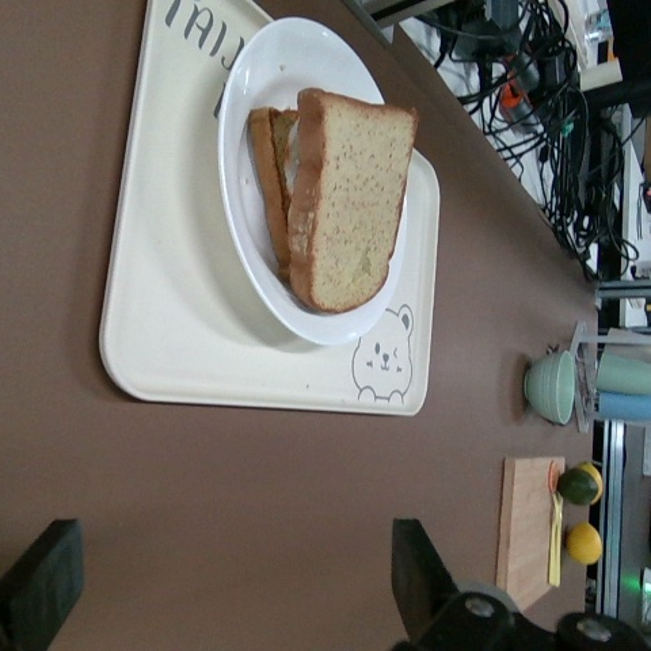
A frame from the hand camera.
Query: Sideways move to line up with the bread seen at [356, 143], please. Use a full sentence.
Result: The sideways correction needed to align the end effector with the bread seen at [356, 143] is 0.066 meters right.
Query: How far forward of the tool tip is the tray seen at [190, 335], along the tool axis? Use a full sentence.
Result: The gripper's remaining advance to be level with the tray seen at [190, 335] is 0.158 meters.
Query: Which side would I find the tray seen at [190, 335] on relative to my fingers, left or right? Use a full sentence.
Result: In this image, the tray seen at [190, 335] sits on the gripper's left.
Query: how do i move the hand so it points straight at the round white plate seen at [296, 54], left/right and up/down
Use a full sentence.
Result: Aligning the claw with the round white plate in the gripper's frame takes 0.027 meters right and 0.236 meters up.
